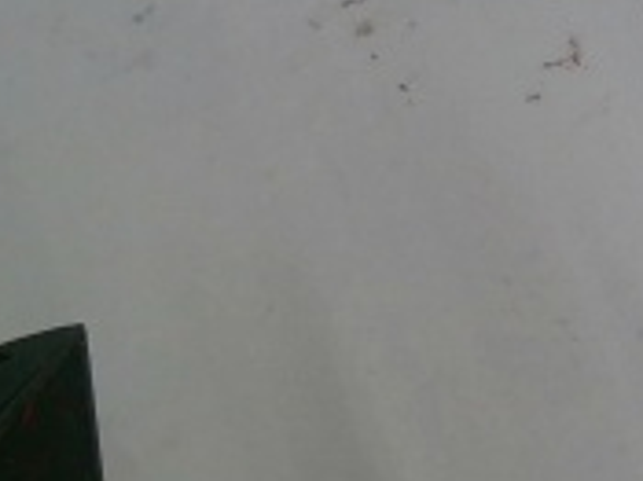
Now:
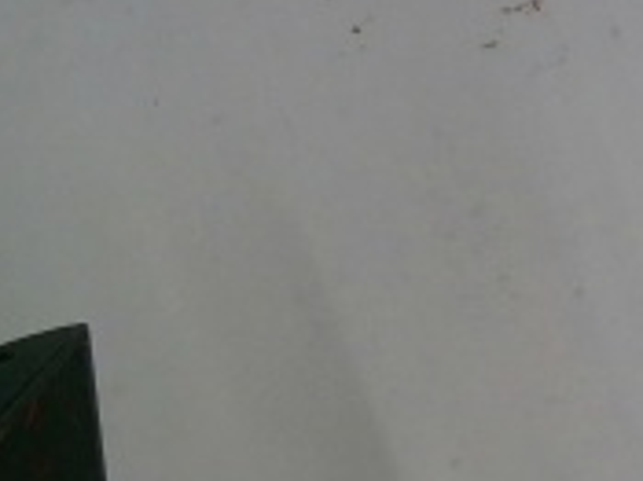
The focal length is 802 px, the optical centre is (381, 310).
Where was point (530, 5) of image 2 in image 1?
[570, 60]
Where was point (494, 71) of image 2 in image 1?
[539, 121]
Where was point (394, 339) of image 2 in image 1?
[454, 386]
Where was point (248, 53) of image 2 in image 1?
[298, 111]
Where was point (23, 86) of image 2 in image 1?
[84, 147]
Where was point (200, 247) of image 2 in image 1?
[254, 297]
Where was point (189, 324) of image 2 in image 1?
[243, 375]
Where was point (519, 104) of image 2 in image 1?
[567, 151]
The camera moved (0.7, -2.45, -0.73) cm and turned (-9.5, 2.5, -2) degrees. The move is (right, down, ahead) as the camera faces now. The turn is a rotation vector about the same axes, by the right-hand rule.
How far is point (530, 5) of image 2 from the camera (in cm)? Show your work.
Match in image 1: (570, 60)
Lens distortion: small
With the camera's turn undone = (570, 60) rotated by (9.5, -2.5, 2) degrees = (556, -85)
Shift in y = -85 - 5 = -90 px
Pixels from centre = -85 - 310 = -395 px
Depth = (focal length · move down - pixels from centre · move ahead) / shift = (802 · (-2.45) - (-395) · (-0.73)) / (-90) = (-1964.9 - 288.35) / (-90) = -2253.25 / (-90) = 25.0 cm
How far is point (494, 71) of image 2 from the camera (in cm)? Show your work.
Match in image 1: (539, 121)
Lens distortion: small
With the camera's turn undone = (539, 121) rotated by (9.5, -2.5, 2) degrees = (520, -19)
Shift in y = -19 - 71 = -90 px
Pixels from centre = -19 - 310 = -329 px
Depth = (focal length · move down - pixels from centre · move ahead) / shift = (802 · (-2.45) - (-329) · (-0.73)) / (-90) = (-1964.9 - 240.17) / (-90) = -2205.07 / (-90) = 24.5 cm
